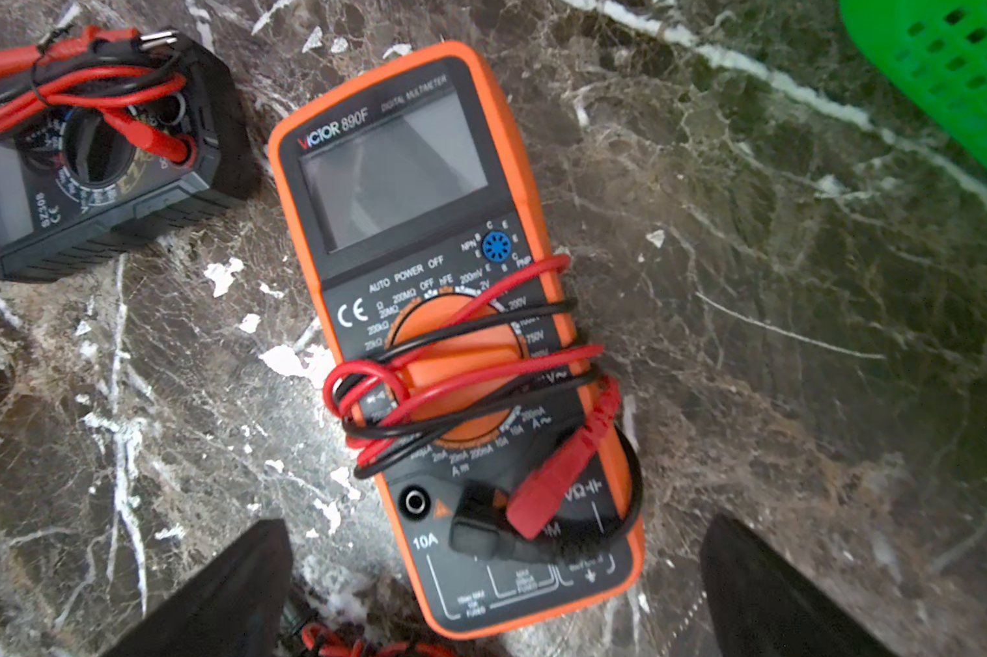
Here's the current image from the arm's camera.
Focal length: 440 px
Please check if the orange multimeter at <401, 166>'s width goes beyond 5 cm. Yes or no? yes
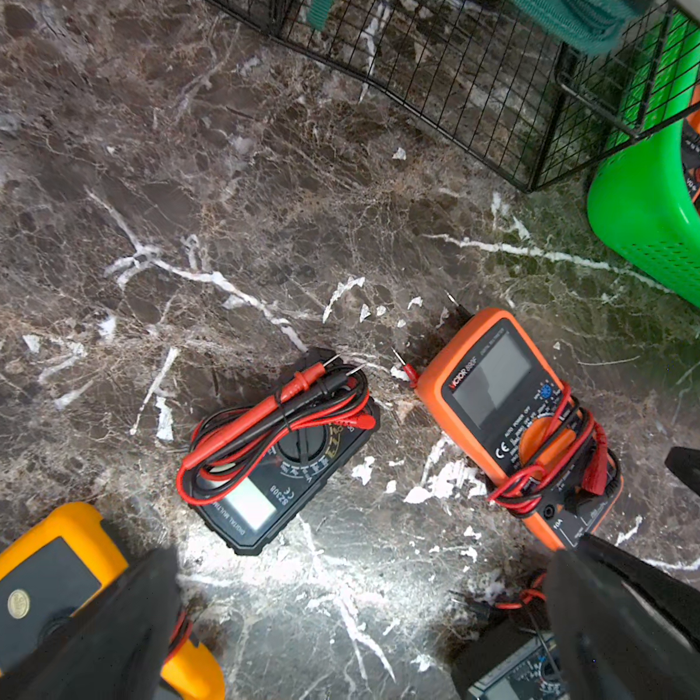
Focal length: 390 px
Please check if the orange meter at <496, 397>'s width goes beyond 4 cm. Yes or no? yes
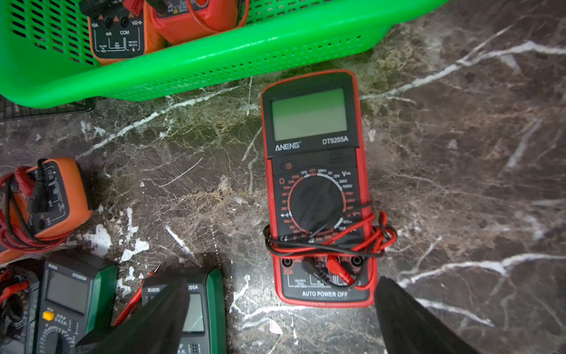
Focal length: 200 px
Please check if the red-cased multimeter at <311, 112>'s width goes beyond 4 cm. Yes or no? yes
